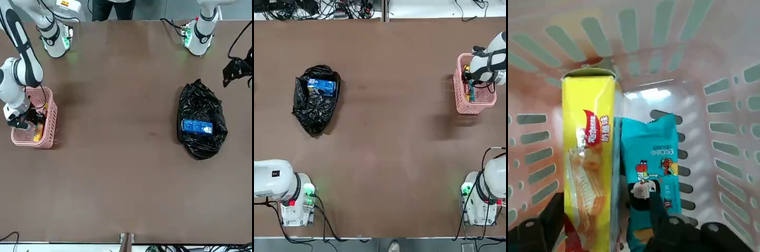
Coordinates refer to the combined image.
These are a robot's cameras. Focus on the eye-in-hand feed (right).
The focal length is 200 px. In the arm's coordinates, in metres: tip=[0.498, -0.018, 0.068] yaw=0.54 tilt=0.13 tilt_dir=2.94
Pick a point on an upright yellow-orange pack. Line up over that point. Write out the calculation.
Upright yellow-orange pack: pixel (589, 158)
Spot straight below the gripper: (609, 198)
Error right in the image ≈ -0.006 m
Error up in the image ≈ 0.036 m
Image right, in the arm's axes = (cos(yaw), sin(yaw)) = (cos(0.54), sin(0.54)) = (0.858, 0.514)
Image up, in the arm's axes = (-sin(yaw), cos(yaw)) = (-0.514, 0.858)
Move = error right × image right + error up × image up = -0.006 × (0.858, 0.514) + 0.036 × (-0.514, 0.858) = (-0.024, 0.028) m
Goal = tip + move = (0.498, -0.018) + (-0.024, 0.028) = (0.474, 0.010) m
Distance to move = √((-0.024)² + 0.028²) = 0.037 m
Lined up before moving (within 0.02 m)? 0.037 ≥ 0.02, so no
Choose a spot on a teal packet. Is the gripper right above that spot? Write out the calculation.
Teal packet: pixel (653, 153)
Spot straight below the gripper: (609, 198)
Error right in the image ≈ 0.035 m
Error up in the image ≈ 0.030 m
Image right, in the arm's axes = (cos(yaw), sin(yaw)) = (cos(0.54), sin(0.54)) = (0.858, 0.514)
Image up, in the arm's axes = (-sin(yaw), cos(yaw)) = (-0.514, 0.858)
Move = error right × image right + error up × image up = 0.035 × (0.858, 0.514) + 0.030 × (-0.514, 0.858) = (0.015, 0.044) m
Goal = tip + move = (0.498, -0.018) + (0.015, 0.044) = (0.513, 0.026) m
Distance to move = √(0.015² + 0.044²) = 0.046 m
Lined up (within 0.02 m)? 0.046 ≥ 0.02, so no
